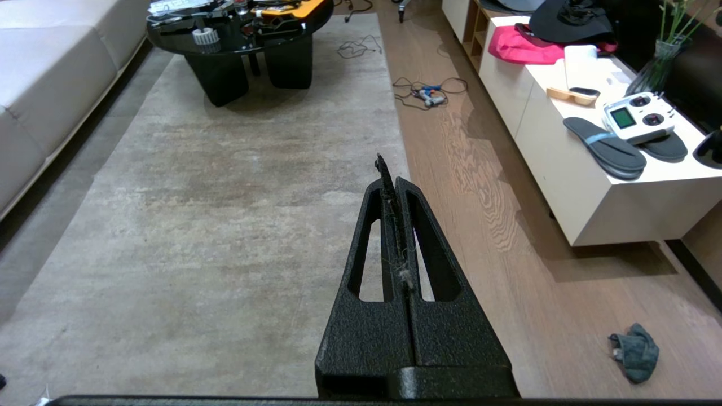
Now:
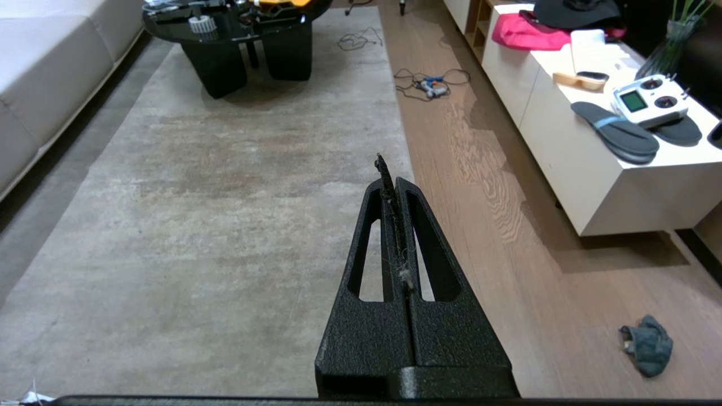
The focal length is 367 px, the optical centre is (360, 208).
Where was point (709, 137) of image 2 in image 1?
[695, 154]
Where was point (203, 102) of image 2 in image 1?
[205, 110]
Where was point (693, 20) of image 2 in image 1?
[680, 39]
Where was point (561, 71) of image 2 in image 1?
[554, 87]
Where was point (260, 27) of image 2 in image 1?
[262, 39]
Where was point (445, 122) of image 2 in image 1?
[443, 131]
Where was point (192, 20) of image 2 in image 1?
[195, 32]
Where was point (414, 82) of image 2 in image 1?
[412, 90]
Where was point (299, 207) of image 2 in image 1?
[300, 216]
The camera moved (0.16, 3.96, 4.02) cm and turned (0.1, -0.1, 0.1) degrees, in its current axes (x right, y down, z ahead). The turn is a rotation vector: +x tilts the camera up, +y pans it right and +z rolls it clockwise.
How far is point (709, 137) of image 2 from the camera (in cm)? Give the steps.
Match in image 1: (695, 154)
Lens distortion: small
Corrected for the turn = (695, 154) rotated by (-0.1, 0.1, -0.1) degrees = (696, 154)
Disparity in y = 154 - 137 = 17 px
Pixels from centre = 154 - 208 = -54 px
Depth = (focal length * move down - pixels from centre * move ahead) / disparity = (367 * 3.96 - (-54) * 4.02) / 17 = (1453.32 - (-217.08)) / 17 = 1670.4 / 17 = 98.3 cm
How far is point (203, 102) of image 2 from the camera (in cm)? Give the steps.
Match in image 1: (205, 110)
Lens distortion: small
Corrected for the turn = (205, 110) rotated by (-0.1, 0.1, -0.1) degrees = (206, 111)
Disparity in y = 111 - 102 = 9 px, too small to triangulate
Depth by eye ≈ 195.3 cm
